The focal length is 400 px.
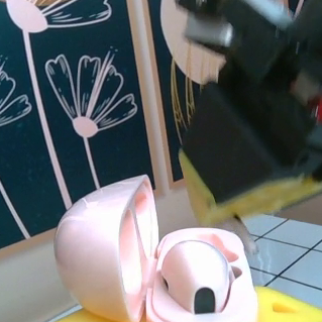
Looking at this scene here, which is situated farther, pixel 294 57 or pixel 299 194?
pixel 299 194

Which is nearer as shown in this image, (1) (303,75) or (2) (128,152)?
(1) (303,75)

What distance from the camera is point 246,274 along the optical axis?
77mm

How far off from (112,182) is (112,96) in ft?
0.451

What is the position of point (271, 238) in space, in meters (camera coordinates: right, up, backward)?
(0.199, -0.139, -0.699)

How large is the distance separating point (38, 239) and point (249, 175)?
18.97 inches

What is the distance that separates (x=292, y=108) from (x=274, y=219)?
2.229 ft

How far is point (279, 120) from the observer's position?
0.156 metres

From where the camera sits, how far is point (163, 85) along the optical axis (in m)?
0.712

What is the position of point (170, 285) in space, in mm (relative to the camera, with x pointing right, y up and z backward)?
(2, -22, -72)

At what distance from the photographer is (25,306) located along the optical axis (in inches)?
22.54

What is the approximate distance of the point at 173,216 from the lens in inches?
29.31

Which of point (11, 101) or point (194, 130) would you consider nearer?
point (194, 130)

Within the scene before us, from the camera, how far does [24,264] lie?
1.871 ft

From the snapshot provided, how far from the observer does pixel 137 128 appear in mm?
682

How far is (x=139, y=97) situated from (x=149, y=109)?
0.029m

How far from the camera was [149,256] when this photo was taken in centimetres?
8.4

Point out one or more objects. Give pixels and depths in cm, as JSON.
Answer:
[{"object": "seated earbud", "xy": [197, 281], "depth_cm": 6.8}]
